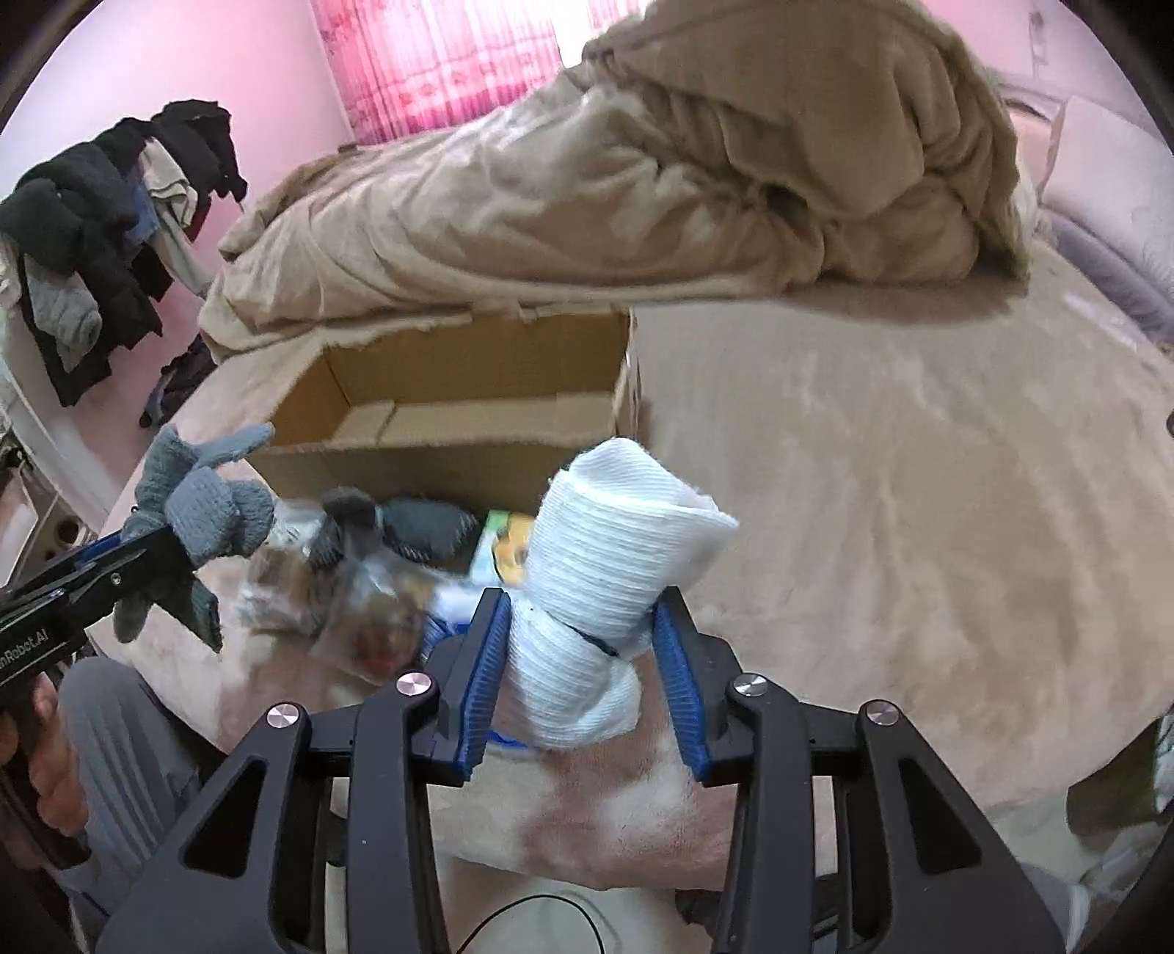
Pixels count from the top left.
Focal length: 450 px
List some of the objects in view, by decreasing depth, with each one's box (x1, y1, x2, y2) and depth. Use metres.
cardboard box: [249, 312, 638, 515]; 0.325 m
clear plastic bag: [236, 500, 335, 636]; 0.224 m
clear plastic bag: [311, 549, 440, 685]; 0.190 m

